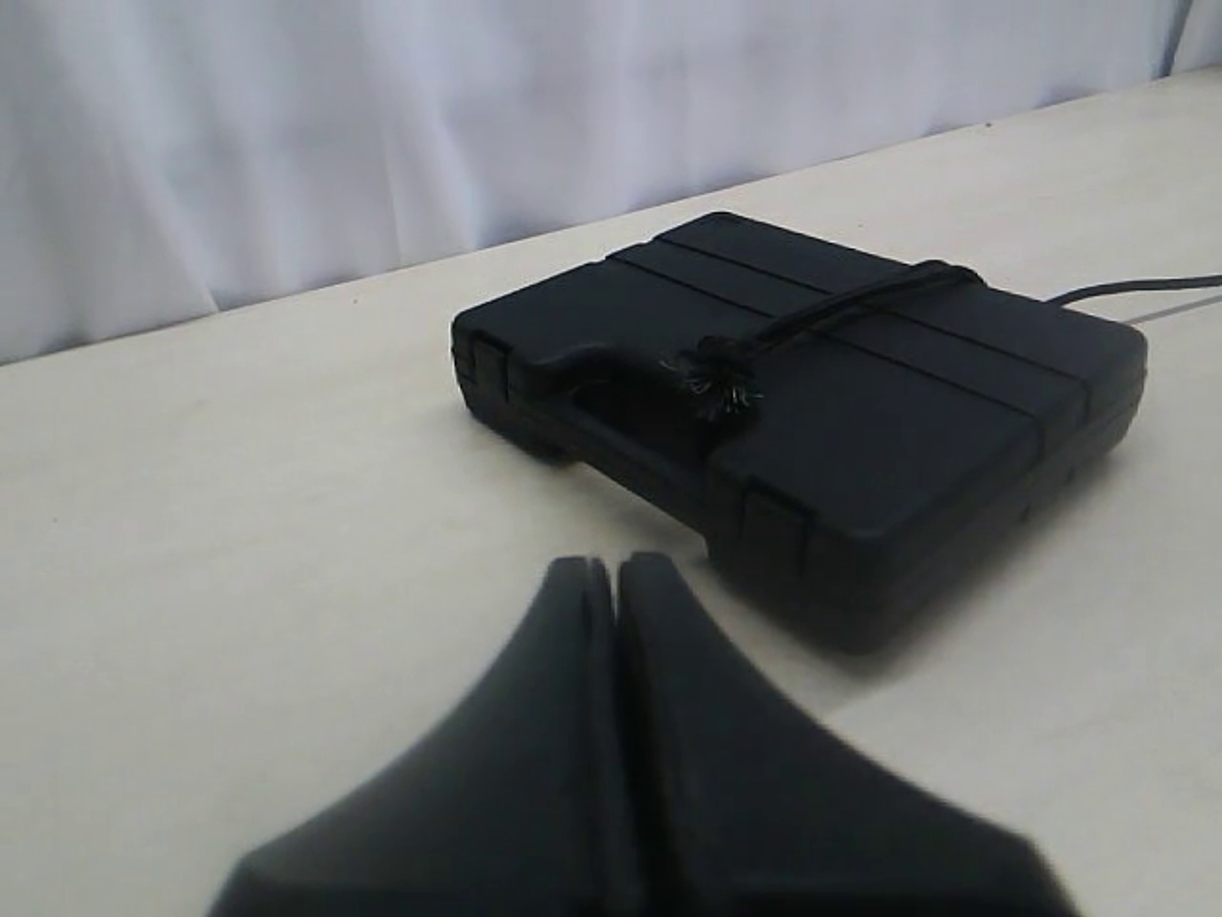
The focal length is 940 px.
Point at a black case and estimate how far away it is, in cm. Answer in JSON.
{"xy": [898, 440], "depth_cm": 35.7}
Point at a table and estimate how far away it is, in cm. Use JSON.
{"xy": [231, 537], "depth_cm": 43.8}
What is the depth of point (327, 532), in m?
0.44
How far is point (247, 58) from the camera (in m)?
0.57
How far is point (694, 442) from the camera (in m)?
0.38
